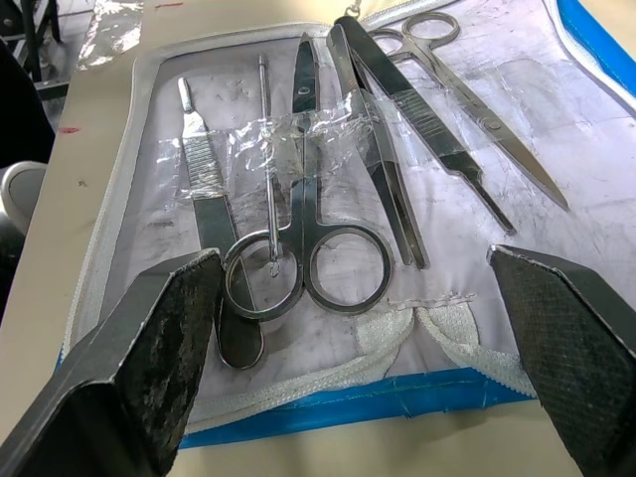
Depth reading at pixel column 307, row 459?
a) 0.124m
b) 0.083m
Answer:
b)
Depth reading at pixel column 420, row 359?
a) 0.051m
b) 0.091m
Answer:
b)
Depth reading at pixel column 49, row 337?
a) 0.049m
b) 0.101m
c) 0.024m
d) 0.208m
Answer:
b)
Depth reading at pixel column 240, row 189?
a) 0.064m
b) 0.240m
c) 0.124m
d) 0.466m
Answer:
c)
Depth reading at pixel column 555, row 34?
a) 0.153m
b) 0.045m
c) 0.283m
d) 0.083m
Answer:
a)
